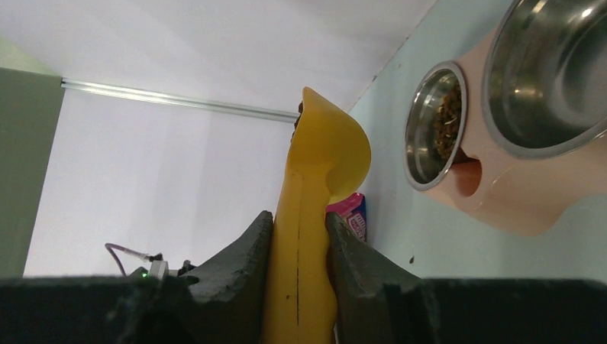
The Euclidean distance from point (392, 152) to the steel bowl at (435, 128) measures 23.3 cm.
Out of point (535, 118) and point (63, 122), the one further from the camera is point (63, 122).
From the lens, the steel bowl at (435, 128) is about 35.7 cm away.
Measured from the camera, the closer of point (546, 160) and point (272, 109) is point (546, 160).
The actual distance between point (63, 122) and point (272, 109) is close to 70.4 cm.
